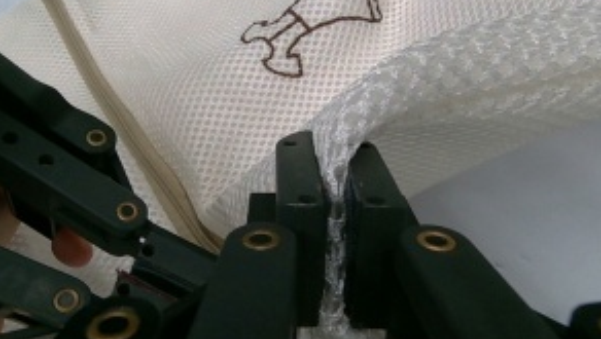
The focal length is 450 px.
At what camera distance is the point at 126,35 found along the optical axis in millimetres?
274

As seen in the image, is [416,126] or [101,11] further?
[101,11]

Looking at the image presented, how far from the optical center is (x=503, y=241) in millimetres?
173

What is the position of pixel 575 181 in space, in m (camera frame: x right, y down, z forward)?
(0.106, 0.005, 0.177)

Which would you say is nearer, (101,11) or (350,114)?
(350,114)

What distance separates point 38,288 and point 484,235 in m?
0.151

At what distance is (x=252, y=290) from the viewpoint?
6.1 cm

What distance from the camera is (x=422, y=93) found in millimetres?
110

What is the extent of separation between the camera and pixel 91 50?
27.4 cm

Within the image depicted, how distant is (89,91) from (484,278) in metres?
0.252

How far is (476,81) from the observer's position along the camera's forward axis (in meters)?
0.110

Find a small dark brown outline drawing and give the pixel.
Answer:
(311, 9)

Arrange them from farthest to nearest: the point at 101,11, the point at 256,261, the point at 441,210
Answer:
1. the point at 101,11
2. the point at 441,210
3. the point at 256,261

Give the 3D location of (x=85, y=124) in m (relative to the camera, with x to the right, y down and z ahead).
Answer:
(-0.060, -0.013, 0.121)

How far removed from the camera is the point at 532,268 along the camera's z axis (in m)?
0.167

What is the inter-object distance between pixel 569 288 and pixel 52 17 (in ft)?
1.090

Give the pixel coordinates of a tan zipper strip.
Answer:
[140,146]

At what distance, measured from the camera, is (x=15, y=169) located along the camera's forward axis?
111 mm
